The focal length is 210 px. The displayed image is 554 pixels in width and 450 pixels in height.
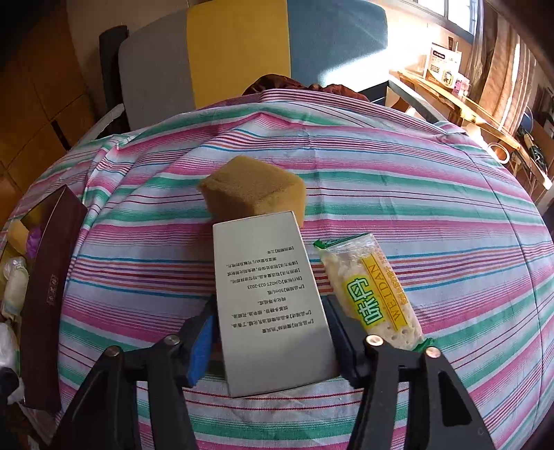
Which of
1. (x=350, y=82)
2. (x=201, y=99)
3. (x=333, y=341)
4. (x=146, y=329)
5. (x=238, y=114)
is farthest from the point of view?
(x=201, y=99)

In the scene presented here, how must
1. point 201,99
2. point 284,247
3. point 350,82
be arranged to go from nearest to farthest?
point 284,247 → point 350,82 → point 201,99

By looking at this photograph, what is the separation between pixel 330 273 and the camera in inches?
5.50

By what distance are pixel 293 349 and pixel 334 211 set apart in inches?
5.39

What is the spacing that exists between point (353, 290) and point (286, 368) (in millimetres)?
70

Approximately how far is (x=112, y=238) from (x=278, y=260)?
7.47 inches

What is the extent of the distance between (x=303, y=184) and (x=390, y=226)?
0.328ft

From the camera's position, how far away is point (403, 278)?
0.149 m

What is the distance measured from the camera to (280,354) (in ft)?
0.273

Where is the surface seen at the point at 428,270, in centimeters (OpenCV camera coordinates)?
(13.8, 2.6, 15.0)

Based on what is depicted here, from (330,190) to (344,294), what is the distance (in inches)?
4.43

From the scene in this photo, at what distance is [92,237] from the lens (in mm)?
176

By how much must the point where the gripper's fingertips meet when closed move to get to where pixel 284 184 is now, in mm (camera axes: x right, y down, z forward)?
(7, -73, 5)

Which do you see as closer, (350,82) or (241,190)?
(241,190)

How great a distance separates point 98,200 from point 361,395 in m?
0.354

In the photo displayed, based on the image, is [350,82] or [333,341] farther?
[350,82]

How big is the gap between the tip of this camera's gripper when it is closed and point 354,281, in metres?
0.054

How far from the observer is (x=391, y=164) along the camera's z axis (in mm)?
224

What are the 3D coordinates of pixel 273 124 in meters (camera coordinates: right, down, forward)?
(0.002, -0.161, 0.261)

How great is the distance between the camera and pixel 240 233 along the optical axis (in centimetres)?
11.5

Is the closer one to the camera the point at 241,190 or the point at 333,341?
the point at 333,341

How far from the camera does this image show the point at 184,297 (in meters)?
0.150

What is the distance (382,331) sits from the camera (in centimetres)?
11.2

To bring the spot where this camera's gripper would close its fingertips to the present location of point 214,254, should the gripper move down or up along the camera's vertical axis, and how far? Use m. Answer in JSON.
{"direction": "up", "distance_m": 0.030}

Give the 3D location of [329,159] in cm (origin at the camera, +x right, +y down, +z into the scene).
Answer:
(6.6, -9.5, 22.8)

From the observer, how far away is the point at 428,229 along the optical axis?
0.565ft

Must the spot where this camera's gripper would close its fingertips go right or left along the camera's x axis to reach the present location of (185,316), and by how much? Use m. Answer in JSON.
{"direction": "left", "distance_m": 0.065}
